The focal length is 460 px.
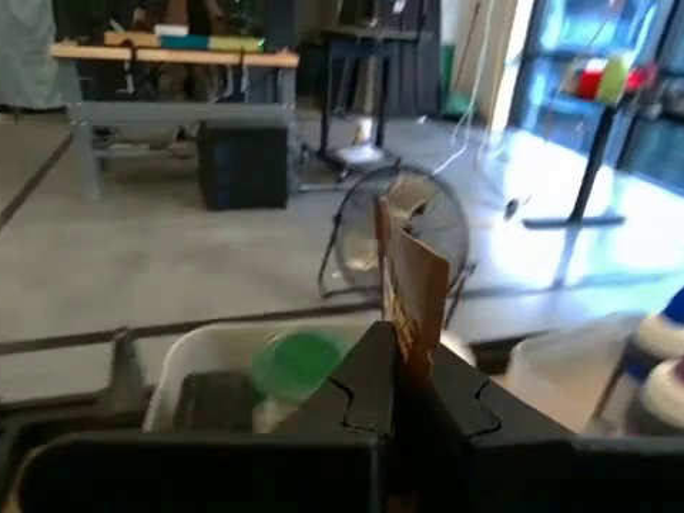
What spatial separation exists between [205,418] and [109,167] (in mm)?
3370

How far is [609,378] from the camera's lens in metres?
0.270

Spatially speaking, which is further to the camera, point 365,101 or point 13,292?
point 365,101

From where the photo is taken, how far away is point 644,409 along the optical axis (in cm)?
20.8

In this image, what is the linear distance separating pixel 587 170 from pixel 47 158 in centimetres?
353.9

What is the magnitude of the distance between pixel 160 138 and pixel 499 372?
9.559 ft

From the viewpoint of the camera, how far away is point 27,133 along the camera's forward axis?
3.720m

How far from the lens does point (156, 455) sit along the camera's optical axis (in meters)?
0.035

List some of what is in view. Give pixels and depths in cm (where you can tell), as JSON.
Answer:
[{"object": "thin brown packet", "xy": [409, 292]}, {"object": "green-lidded jar", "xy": [294, 368], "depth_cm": 17.7}]

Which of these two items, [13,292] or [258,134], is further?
[258,134]

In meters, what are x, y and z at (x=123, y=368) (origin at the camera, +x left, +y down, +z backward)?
(0.133, 0.068, -0.279)

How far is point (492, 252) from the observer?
2414 mm

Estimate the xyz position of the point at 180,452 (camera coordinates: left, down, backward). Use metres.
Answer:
(0.012, 0.015, -0.035)

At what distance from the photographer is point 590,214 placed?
296.1 cm

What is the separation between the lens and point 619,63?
2.092 m

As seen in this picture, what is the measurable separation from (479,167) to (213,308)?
257.6 centimetres

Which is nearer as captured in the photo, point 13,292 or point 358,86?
point 13,292

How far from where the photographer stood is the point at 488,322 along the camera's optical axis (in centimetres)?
184.3
